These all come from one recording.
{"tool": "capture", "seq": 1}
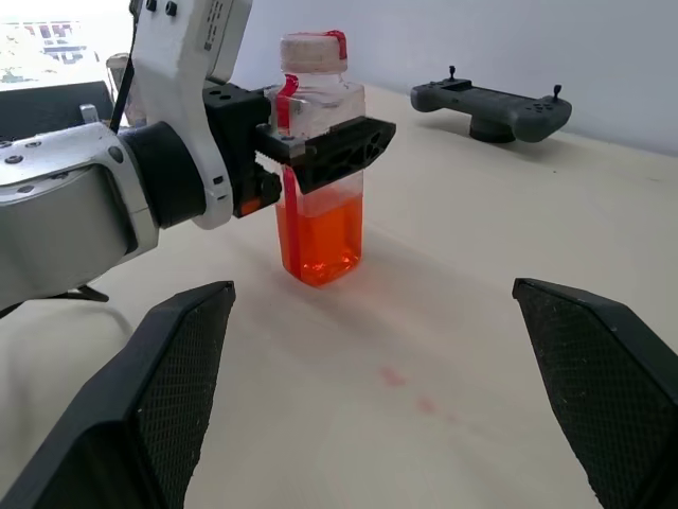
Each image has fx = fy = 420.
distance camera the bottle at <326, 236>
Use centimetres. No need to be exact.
Roughly 30 cm.
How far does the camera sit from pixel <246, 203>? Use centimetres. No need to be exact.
Depth: 24 cm.
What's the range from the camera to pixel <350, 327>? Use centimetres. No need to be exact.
Looks like 27 cm.
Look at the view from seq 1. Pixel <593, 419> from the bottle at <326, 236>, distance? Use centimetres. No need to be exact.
I'd say 23 cm.
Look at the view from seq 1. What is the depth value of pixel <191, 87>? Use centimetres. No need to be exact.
About 18 cm from the camera.
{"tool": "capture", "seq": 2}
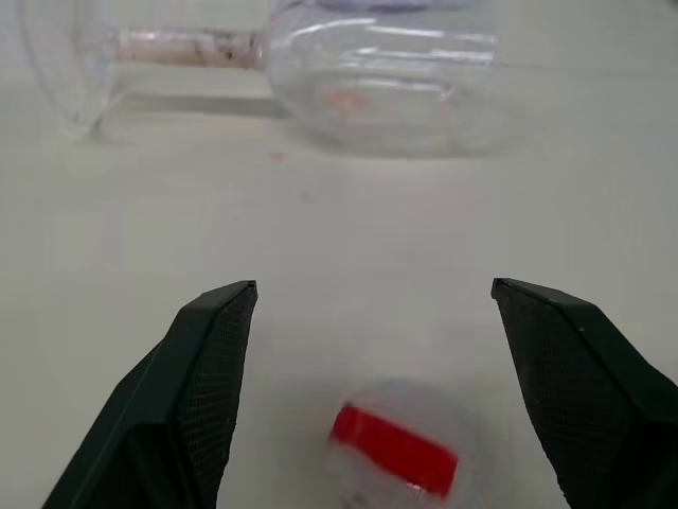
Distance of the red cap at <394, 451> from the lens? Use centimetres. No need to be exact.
Maybe 10 cm.
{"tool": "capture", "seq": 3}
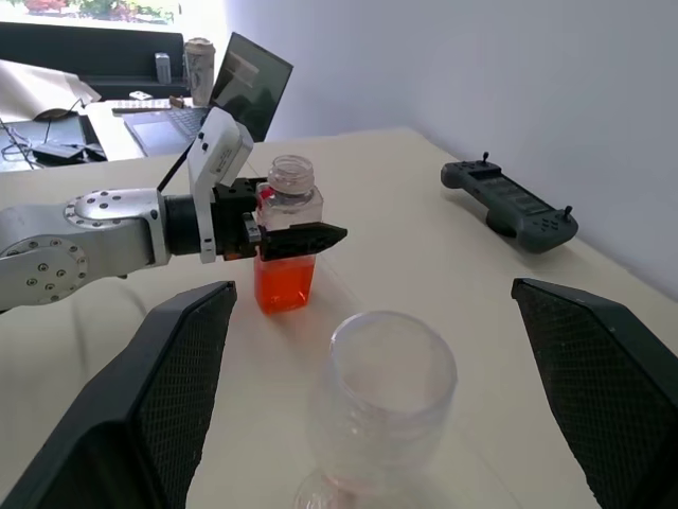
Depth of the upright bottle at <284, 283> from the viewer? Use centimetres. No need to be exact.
It's roughly 42 cm from the lens.
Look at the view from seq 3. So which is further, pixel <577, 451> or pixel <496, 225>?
Pixel <496, 225> is the farther one.
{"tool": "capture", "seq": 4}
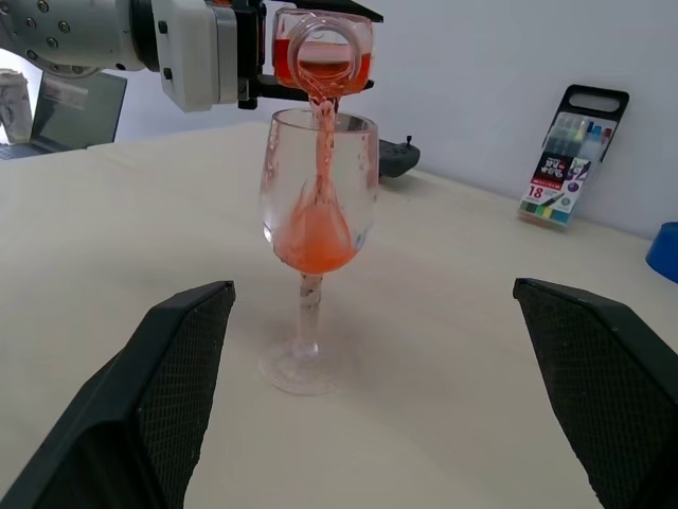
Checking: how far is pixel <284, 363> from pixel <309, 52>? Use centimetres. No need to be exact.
They're about 20 cm apart.
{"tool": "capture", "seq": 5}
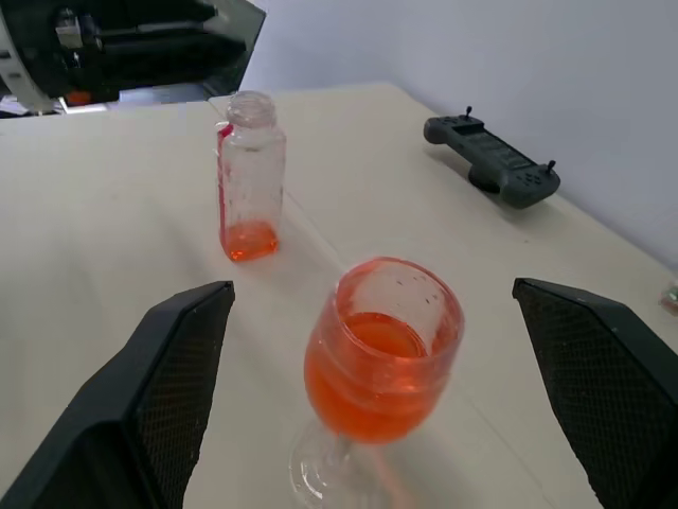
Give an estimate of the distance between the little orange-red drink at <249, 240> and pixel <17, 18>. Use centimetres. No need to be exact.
My estimate is 24 cm.
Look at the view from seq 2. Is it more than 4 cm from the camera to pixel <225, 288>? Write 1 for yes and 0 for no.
1
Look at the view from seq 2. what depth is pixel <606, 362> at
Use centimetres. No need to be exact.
Depth: 7 cm.
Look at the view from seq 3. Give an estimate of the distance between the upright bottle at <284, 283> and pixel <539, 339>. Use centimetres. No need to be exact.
About 34 cm, straight-line.
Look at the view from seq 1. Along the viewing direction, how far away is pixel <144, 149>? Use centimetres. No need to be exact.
It's roughly 19 cm from the lens.
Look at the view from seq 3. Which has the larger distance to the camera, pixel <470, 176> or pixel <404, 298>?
Pixel <470, 176> lies farther out.
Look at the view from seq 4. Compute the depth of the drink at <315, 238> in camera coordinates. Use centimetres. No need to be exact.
Somewhere near 25 cm.
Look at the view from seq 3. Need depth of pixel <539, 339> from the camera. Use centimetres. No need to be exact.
9 cm, roughly.
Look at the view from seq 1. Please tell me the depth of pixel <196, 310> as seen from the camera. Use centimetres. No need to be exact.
Somewhere near 8 cm.
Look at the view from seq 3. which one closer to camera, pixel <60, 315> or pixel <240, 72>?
pixel <60, 315>
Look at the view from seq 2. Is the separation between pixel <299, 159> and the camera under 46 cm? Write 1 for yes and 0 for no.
1
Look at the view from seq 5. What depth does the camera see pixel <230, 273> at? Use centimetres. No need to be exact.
I'd estimate 41 cm.
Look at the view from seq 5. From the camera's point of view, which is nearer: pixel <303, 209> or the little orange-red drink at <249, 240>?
That's the little orange-red drink at <249, 240>.
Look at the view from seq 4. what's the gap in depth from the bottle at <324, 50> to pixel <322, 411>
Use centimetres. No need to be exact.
It's 4 cm farther away.
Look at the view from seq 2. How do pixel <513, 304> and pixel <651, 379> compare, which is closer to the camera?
That would be pixel <651, 379>.
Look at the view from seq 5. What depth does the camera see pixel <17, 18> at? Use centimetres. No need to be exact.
Its depth is about 20 cm.
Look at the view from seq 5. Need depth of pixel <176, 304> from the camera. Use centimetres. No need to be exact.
8 cm, roughly.
